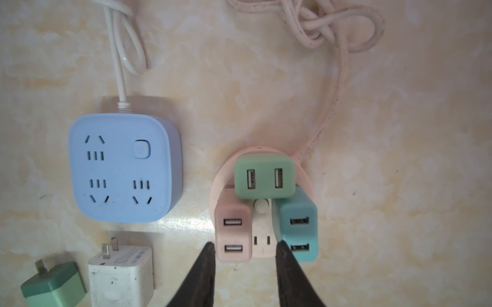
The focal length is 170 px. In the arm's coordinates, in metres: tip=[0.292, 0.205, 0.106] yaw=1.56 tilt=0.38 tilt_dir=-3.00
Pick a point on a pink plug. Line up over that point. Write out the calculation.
Pink plug: pixel (232, 226)
Spot straight below the gripper: (244, 229)
Error right in the image ≈ -0.008 m
Error up in the image ≈ 0.002 m
Image right, in the arm's axes = (cos(yaw), sin(yaw)) = (cos(1.56), sin(1.56)) = (0.011, 1.000)
Image up, in the arm's axes = (-sin(yaw), cos(yaw)) = (-1.000, 0.011)
Move = error right × image right + error up × image up = -0.008 × (0.011, 1.000) + 0.002 × (-1.000, 0.011) = (-0.002, -0.008) m
Goal = tip + move = (0.292, 0.205) + (-0.002, -0.008) = (0.290, 0.197) m
Distance to move = √((-0.002)² + (-0.008)²) = 0.008 m
Lined up already (within 0.02 m)? 0.008 < 0.02, so yes
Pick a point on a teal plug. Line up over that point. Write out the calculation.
Teal plug: pixel (299, 226)
Spot straight below the gripper: (244, 229)
Error right in the image ≈ 0.038 m
Error up in the image ≈ 0.003 m
Image right, in the arm's axes = (cos(yaw), sin(yaw)) = (cos(1.56), sin(1.56)) = (0.011, 1.000)
Image up, in the arm's axes = (-sin(yaw), cos(yaw)) = (-1.000, 0.011)
Move = error right × image right + error up × image up = 0.038 × (0.011, 1.000) + 0.003 × (-1.000, 0.011) = (-0.003, 0.038) m
Goal = tip + move = (0.292, 0.205) + (-0.003, 0.038) = (0.289, 0.243) m
Distance to move = √((-0.003)² + 0.038²) = 0.038 m
Lined up already (within 0.02 m)? 0.038 ≥ 0.02, so no
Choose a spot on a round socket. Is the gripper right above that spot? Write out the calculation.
Round socket: pixel (263, 250)
Spot straight below the gripper: (244, 229)
Error right in the image ≈ 0.016 m
Error up in the image ≈ -0.042 m
Image right, in the arm's axes = (cos(yaw), sin(yaw)) = (cos(1.56), sin(1.56)) = (0.011, 1.000)
Image up, in the arm's axes = (-sin(yaw), cos(yaw)) = (-1.000, 0.011)
Move = error right × image right + error up × image up = 0.016 × (0.011, 1.000) + (-0.042) × (-1.000, 0.011) = (0.042, 0.016) m
Goal = tip + move = (0.292, 0.205) + (0.042, 0.016) = (0.334, 0.221) m
Distance to move = √(0.042² + 0.016²) = 0.045 m
Lined up (within 0.02 m)? 0.045 ≥ 0.02, so no
